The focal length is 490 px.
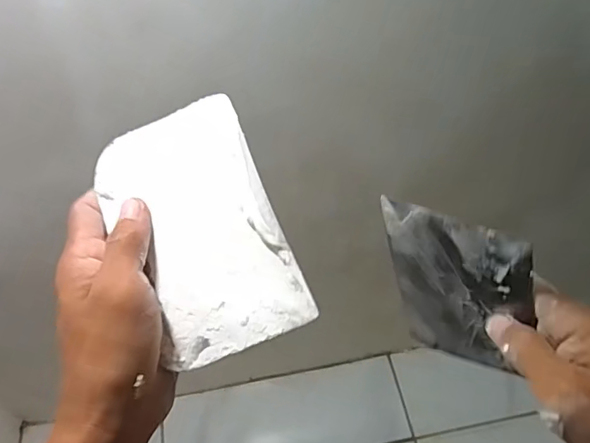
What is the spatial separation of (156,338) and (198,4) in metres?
0.273

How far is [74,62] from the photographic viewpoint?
39.5 cm

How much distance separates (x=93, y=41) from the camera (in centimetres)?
38.6

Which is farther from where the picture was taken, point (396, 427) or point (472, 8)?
point (396, 427)

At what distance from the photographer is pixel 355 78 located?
19.82 inches

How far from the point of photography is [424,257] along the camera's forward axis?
1.036 feet

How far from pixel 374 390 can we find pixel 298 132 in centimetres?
50.6

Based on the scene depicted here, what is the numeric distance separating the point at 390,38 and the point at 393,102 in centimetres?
6.7

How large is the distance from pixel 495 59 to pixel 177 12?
30.8 cm

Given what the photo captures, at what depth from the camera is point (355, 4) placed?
1.499ft

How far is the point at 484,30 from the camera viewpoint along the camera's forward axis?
18.71 inches

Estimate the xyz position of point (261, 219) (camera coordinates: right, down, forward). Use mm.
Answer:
(-19, -1, 278)

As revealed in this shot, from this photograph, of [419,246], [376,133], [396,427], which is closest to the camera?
[419,246]

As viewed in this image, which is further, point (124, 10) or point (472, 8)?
point (472, 8)

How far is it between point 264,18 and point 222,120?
0.575 ft

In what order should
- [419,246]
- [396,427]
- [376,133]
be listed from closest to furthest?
[419,246] → [376,133] → [396,427]

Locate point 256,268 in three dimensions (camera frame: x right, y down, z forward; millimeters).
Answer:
(-22, 26, 278)

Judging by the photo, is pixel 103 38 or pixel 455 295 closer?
pixel 455 295

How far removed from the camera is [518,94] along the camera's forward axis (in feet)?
1.695

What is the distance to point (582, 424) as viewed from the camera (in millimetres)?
246

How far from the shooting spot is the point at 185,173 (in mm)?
297

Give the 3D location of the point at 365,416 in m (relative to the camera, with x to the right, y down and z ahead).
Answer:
(0.116, 0.319, 0.809)

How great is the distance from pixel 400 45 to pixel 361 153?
0.398 ft
